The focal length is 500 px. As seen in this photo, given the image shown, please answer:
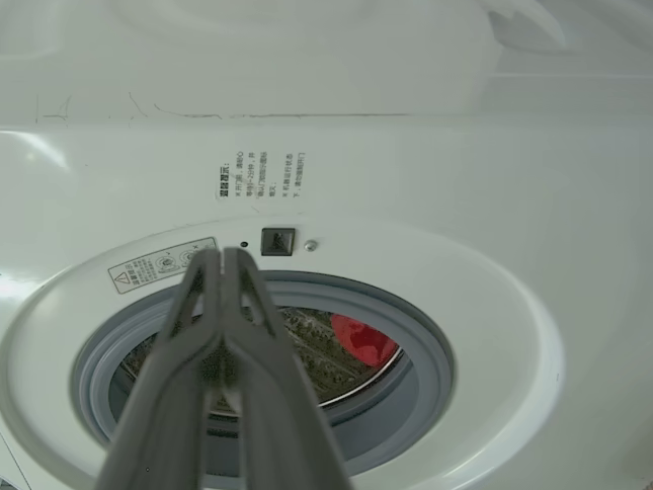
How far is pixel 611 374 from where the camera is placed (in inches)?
18.18

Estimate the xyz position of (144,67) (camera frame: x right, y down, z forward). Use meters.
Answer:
(-0.113, -0.113, 0.295)

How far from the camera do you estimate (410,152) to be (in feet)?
0.940

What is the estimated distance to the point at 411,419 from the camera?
0.515 metres

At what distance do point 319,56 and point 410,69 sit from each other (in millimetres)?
59

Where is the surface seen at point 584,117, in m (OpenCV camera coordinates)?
(0.135, -0.068, 0.297)

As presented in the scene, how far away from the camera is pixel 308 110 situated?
26.7 centimetres

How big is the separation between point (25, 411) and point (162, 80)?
342 millimetres

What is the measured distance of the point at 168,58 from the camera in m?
0.312

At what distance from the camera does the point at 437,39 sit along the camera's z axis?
381mm

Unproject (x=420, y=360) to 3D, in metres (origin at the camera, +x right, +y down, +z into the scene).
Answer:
(0.076, 0.097, 0.446)

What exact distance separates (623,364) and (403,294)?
0.655 ft

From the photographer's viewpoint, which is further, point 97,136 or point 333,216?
point 333,216

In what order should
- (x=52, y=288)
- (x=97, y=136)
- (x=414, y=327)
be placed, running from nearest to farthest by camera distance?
(x=97, y=136) < (x=52, y=288) < (x=414, y=327)

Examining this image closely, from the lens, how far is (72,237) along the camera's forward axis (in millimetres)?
282

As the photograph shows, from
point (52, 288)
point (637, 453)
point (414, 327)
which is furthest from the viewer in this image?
point (637, 453)

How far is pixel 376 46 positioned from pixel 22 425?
45.4 centimetres

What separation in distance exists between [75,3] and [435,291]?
38.8 cm

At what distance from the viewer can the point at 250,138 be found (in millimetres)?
262

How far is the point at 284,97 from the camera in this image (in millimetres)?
277

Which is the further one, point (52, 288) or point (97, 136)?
point (52, 288)

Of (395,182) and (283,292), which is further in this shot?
(283,292)

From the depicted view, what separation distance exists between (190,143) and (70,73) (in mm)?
102
